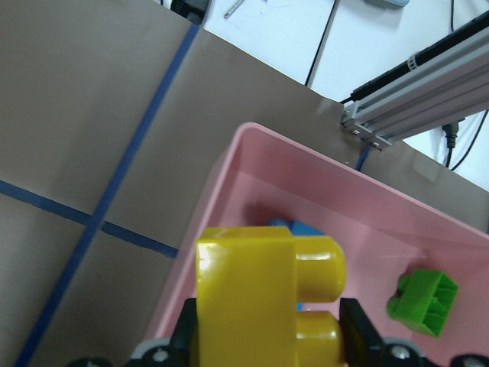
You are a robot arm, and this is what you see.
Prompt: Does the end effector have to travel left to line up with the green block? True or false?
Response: False.

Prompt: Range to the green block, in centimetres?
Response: As far as I can tell, the green block is 38.3 cm from the camera.

